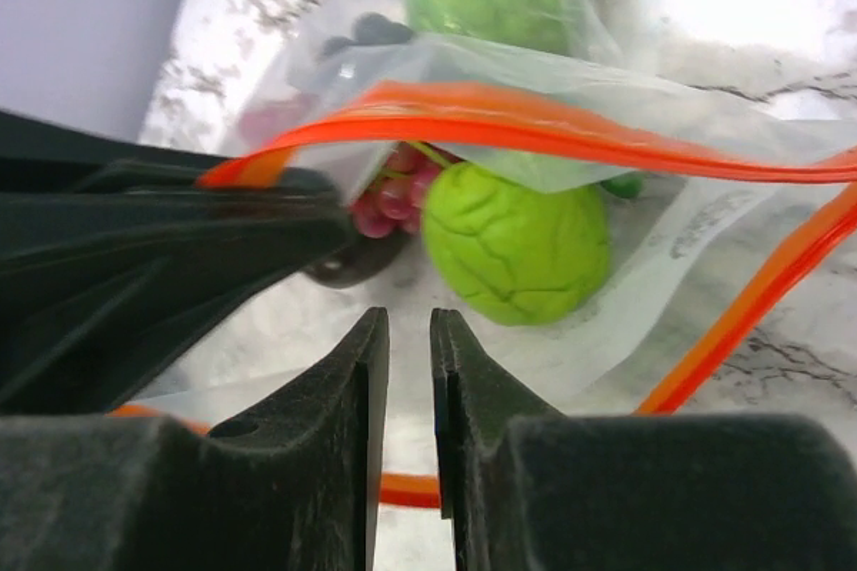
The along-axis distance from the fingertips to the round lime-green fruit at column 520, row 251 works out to four centimetres.
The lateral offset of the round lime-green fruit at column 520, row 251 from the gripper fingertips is four centimetres to the right.
